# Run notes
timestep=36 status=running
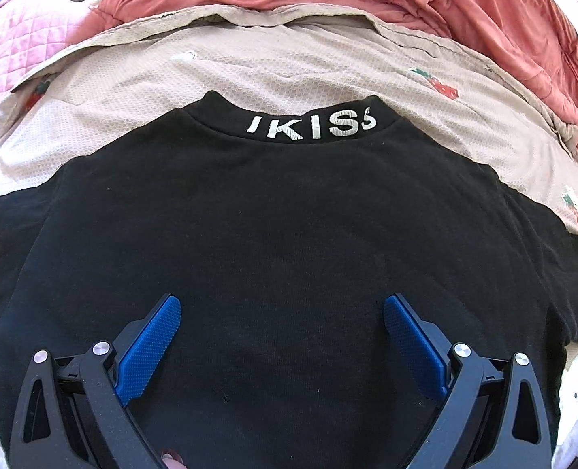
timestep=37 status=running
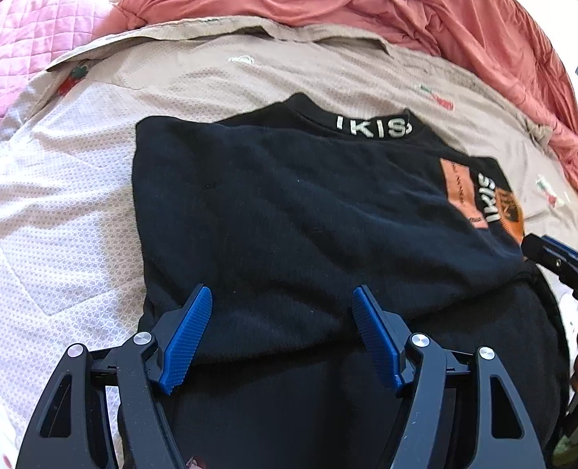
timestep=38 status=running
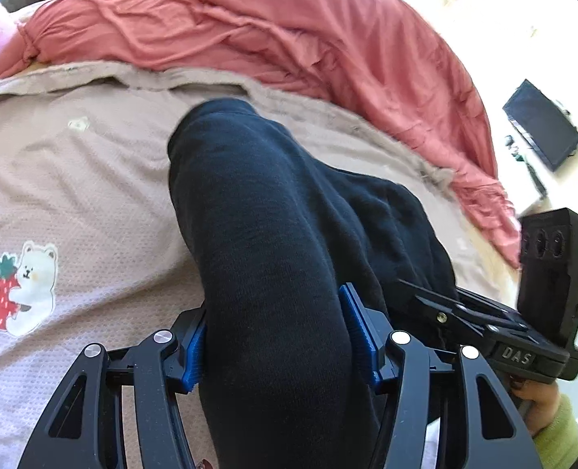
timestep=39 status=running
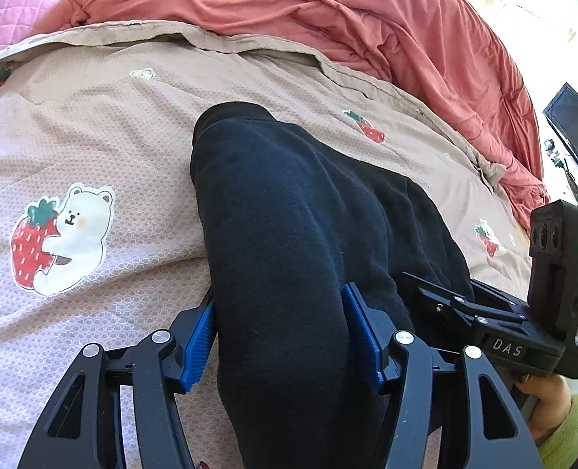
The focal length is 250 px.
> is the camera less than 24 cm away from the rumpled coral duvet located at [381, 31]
no
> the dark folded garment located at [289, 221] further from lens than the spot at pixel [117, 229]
no
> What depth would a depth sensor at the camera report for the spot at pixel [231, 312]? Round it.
9 cm
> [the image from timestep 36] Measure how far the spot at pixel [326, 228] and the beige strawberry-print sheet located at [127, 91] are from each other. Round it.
24 cm
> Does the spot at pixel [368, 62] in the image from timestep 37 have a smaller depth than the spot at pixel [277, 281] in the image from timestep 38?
no
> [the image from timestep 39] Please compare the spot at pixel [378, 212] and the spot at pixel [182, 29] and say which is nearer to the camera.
the spot at pixel [378, 212]
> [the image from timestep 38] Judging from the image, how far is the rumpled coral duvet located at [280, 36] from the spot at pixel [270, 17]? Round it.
5 cm
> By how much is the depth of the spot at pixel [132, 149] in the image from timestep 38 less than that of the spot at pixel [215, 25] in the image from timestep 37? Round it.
4 cm
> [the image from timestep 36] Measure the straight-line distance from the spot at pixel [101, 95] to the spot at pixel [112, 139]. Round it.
10 cm
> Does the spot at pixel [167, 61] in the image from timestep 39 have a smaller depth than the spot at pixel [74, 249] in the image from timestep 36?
no
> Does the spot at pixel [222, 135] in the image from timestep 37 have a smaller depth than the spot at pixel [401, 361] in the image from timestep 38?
no
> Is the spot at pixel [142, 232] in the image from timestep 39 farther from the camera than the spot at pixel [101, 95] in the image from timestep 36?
no
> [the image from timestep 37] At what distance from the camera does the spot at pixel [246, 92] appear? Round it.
23 cm
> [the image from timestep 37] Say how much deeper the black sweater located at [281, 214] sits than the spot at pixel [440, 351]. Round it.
7 cm
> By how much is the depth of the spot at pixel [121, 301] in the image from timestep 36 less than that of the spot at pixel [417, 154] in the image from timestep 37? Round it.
10 cm
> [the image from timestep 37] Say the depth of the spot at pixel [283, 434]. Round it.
9 cm
